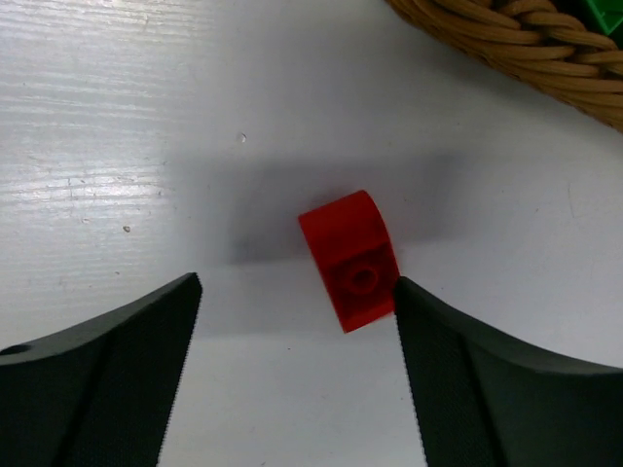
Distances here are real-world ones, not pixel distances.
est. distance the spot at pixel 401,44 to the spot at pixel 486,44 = 0.040 m
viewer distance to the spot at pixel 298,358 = 0.206 m
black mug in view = No
